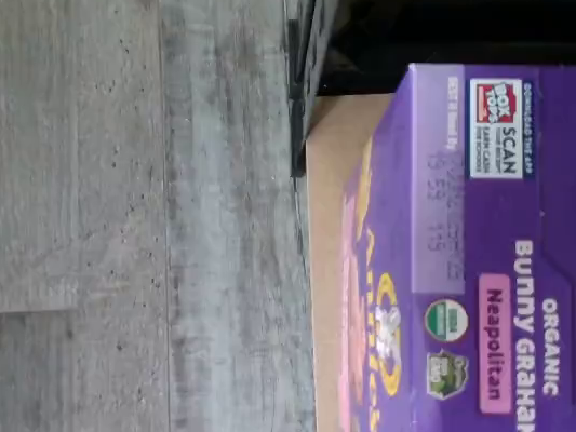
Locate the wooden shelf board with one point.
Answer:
(336,220)

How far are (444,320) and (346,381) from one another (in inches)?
5.24

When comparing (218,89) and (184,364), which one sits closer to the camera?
(184,364)

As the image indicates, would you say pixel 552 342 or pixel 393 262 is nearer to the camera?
pixel 552 342

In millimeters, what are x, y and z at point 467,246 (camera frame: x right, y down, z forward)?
(43, 7, 156)

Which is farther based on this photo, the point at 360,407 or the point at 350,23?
the point at 350,23

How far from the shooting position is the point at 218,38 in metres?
0.449

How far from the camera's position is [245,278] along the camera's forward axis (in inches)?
16.76

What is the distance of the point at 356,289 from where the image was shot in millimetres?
248

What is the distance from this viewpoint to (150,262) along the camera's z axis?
16.68 inches

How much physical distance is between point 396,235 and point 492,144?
1.36 inches

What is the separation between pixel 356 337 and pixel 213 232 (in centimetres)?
20.1

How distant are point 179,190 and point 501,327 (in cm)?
30.7

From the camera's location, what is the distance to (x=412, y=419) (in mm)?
156

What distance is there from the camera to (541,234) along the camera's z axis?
157 mm

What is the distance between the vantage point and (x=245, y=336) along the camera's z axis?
1.378ft

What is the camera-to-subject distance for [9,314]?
414mm

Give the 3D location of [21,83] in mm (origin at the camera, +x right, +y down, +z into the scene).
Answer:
(-179, -89, 437)
